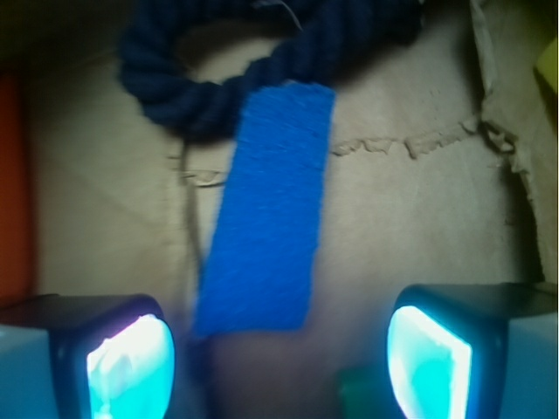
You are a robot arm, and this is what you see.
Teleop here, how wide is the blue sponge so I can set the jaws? 26 millimeters
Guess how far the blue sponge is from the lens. 75 millimeters
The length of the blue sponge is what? 68 millimeters
